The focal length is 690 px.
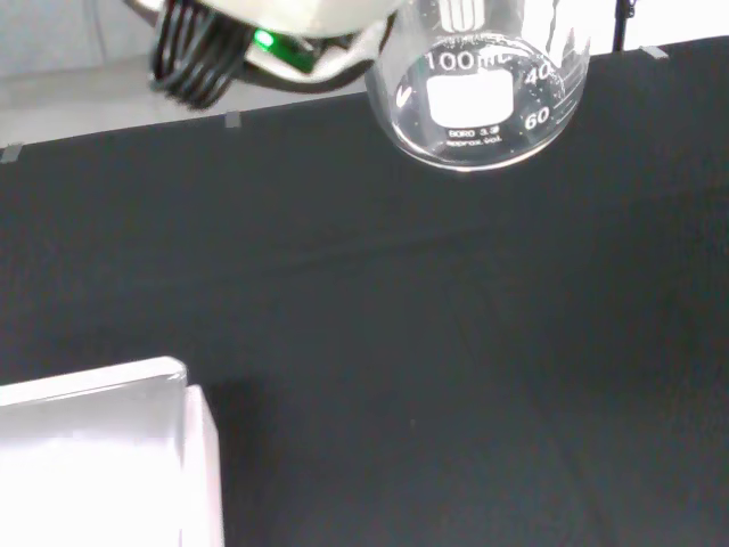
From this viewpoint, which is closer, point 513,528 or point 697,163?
point 513,528

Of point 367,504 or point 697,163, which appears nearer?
point 367,504

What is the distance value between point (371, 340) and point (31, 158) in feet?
1.450

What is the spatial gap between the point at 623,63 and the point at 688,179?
0.793ft

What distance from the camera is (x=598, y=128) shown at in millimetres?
689

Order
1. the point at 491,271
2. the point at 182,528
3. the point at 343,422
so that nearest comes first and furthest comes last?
the point at 182,528 < the point at 343,422 < the point at 491,271

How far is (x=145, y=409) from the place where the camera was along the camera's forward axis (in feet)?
1.313

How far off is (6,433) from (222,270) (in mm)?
206

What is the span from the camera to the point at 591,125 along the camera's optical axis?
69.4 centimetres

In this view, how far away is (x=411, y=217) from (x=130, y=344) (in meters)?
0.249

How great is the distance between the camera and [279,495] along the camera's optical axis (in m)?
0.400

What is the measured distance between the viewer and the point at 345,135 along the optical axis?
0.711 meters

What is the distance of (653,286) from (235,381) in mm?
306

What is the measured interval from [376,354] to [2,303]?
29.5cm

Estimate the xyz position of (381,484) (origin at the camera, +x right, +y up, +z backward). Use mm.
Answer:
(8, -121, -401)

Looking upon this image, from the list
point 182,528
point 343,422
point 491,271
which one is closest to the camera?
point 182,528

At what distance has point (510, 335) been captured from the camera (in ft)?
1.581

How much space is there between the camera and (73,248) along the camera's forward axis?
0.589 m

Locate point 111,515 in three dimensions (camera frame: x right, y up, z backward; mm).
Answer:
(-128, -120, -349)

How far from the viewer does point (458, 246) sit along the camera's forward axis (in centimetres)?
56.1

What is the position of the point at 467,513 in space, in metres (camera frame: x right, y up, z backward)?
(0.055, -0.132, -0.385)

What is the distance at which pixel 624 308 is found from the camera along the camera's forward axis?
49.6 cm

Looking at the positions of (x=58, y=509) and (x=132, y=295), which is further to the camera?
(x=132, y=295)
